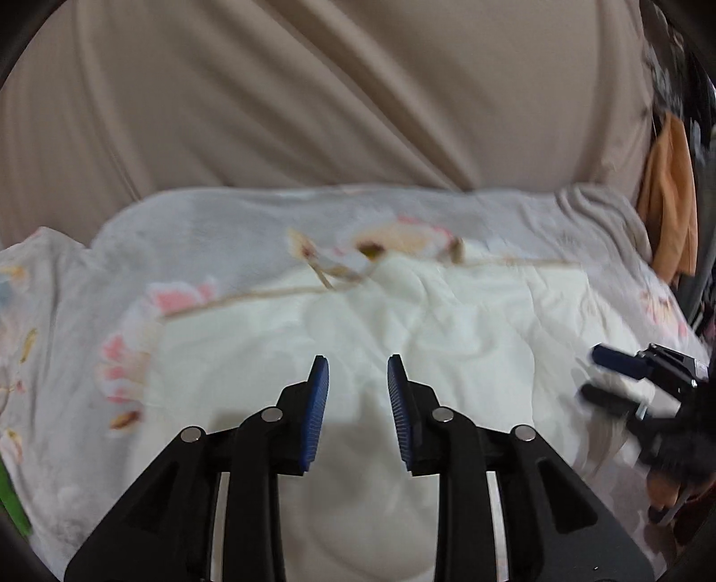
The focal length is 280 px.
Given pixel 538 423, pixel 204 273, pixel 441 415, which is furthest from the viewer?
pixel 204 273

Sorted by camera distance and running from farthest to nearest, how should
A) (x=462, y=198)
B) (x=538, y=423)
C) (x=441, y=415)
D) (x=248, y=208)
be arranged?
1. (x=462, y=198)
2. (x=248, y=208)
3. (x=538, y=423)
4. (x=441, y=415)

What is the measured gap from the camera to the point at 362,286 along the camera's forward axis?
0.879 ft

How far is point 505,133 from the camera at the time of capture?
0.39 m

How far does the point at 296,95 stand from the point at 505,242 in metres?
0.38

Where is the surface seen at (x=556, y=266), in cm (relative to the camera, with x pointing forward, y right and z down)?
(28.0, 25.1, -3.1)

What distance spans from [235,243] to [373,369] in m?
0.27

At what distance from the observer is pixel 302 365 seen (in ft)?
0.67

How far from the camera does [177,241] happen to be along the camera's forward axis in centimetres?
32.7

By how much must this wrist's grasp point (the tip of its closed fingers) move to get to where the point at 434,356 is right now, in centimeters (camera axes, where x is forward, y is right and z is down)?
(8.3, 6.4, 1.9)

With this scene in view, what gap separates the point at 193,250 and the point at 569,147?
0.77 m

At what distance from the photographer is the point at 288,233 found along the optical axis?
0.39 m

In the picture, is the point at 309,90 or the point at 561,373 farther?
the point at 309,90

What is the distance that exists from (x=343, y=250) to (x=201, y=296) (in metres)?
0.19

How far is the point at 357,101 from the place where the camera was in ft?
1.06

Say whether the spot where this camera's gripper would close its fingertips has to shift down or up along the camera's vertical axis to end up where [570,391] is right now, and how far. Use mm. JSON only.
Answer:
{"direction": "down", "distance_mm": 57}

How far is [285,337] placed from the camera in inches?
8.95

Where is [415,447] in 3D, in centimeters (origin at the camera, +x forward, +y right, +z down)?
(6.7, 1.7, 4.4)

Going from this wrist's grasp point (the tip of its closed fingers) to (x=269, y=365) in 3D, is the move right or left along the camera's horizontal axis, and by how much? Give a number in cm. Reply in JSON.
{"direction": "left", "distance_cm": 6.9}

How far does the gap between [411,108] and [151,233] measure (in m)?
0.43

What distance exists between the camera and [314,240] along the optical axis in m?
0.39

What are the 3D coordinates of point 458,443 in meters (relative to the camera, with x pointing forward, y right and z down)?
(0.062, 0.027, 0.041)

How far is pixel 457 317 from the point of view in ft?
0.79

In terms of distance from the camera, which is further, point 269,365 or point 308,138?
point 308,138

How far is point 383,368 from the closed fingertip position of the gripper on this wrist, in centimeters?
8.4

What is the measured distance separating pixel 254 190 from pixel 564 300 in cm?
47.6

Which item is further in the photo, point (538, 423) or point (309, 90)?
point (309, 90)
